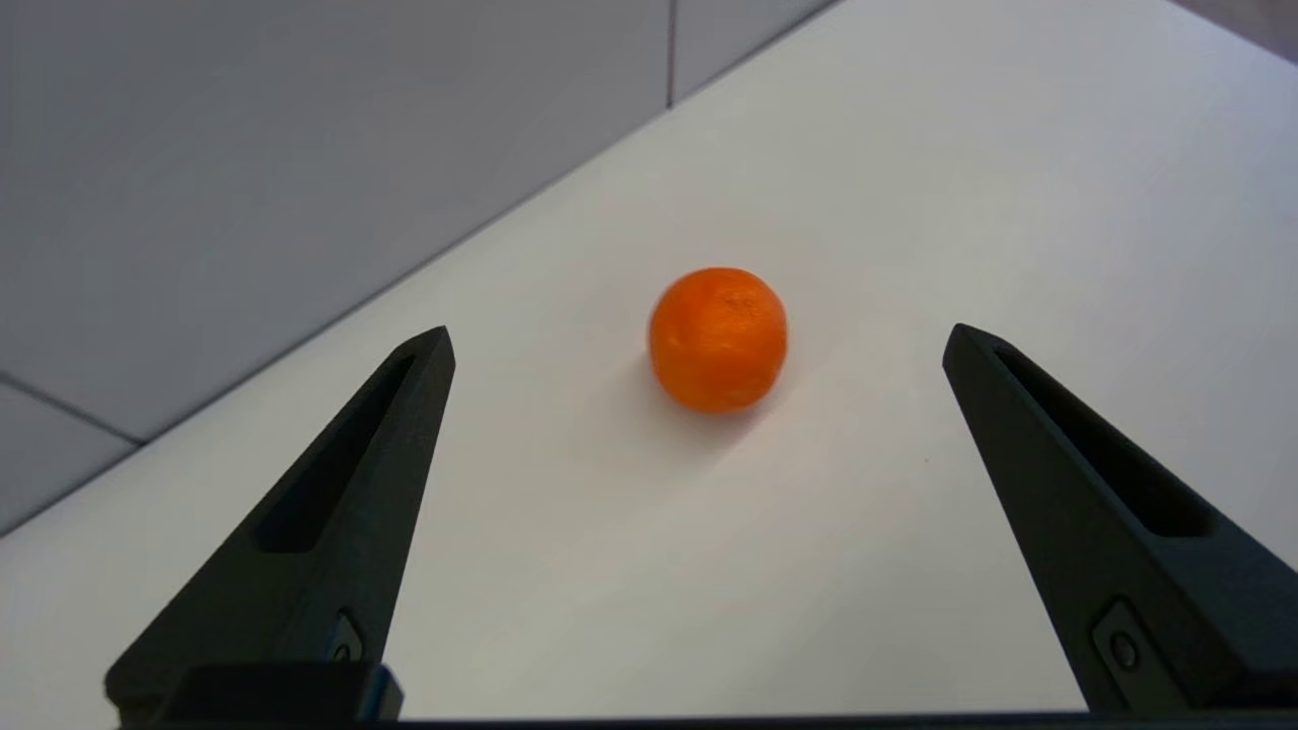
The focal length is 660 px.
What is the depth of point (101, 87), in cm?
24.6
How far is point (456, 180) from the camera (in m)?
0.40
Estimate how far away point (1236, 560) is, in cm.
7.1
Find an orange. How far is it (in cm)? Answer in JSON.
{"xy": [718, 340], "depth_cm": 31.9}
